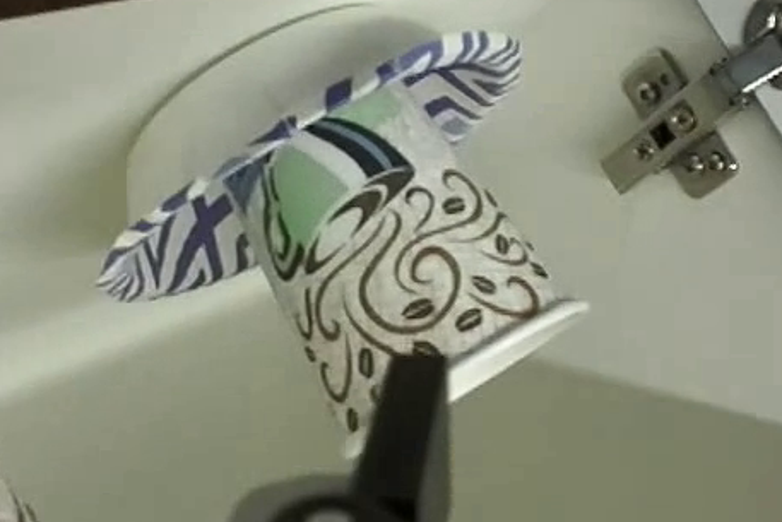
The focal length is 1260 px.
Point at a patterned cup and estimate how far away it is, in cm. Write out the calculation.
Pixel: (404, 267)
Opposite edges: (288, 318), (494, 195)
Size in pixels = √((494 - 288)² + (318 - 195)²) = 240 px
True size ≈ 7.0 cm
Depth = focal length · true size / size in pixels = 1260 · 7.0 / 240 = 36.8 cm
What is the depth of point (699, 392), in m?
0.499
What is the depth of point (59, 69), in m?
0.305
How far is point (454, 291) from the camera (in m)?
0.350
